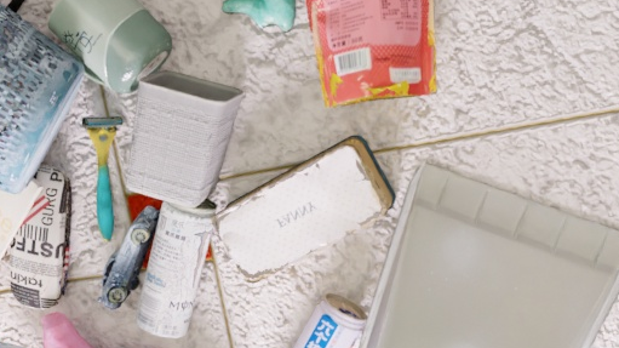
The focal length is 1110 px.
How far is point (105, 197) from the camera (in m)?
1.171
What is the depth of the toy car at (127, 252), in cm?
118.3
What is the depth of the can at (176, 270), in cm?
116.6
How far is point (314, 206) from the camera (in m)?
1.081
